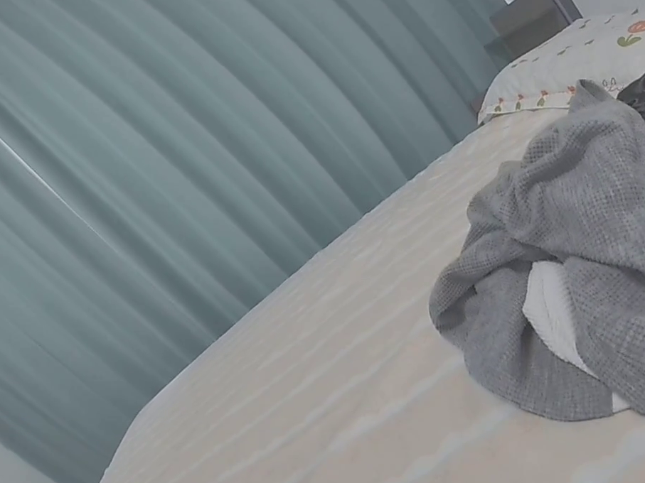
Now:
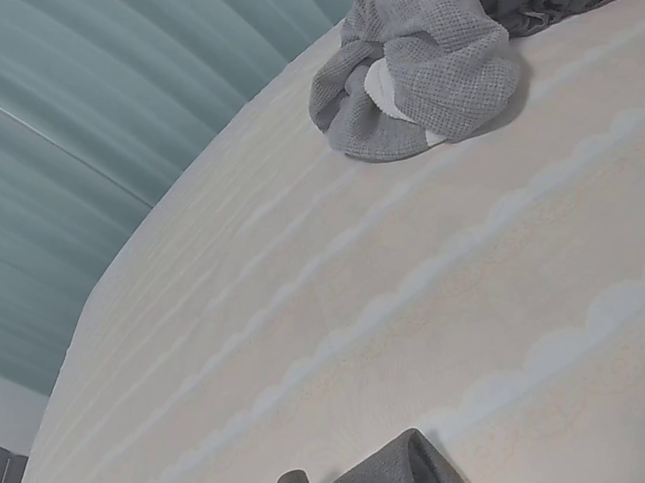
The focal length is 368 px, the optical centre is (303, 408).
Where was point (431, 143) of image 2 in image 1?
[616, 409]
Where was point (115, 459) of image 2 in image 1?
out of view
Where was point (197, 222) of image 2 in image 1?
[270, 394]
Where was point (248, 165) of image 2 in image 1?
[334, 340]
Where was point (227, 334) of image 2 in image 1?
out of view
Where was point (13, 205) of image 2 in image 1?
[78, 310]
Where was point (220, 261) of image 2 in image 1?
[308, 477]
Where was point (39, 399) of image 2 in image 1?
out of view
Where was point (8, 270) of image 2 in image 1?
[61, 370]
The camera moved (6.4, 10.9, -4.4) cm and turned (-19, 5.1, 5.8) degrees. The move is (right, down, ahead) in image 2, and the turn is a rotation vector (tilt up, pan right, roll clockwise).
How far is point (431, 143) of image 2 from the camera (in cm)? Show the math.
Match in image 1: (616, 409)
Lens distortion: too large to triangulate
Estimated depth ≈ 20.8 cm
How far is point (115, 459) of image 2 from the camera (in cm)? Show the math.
Match in image 1: out of view, so can't triangulate
Estimated depth ≈ 36.6 cm
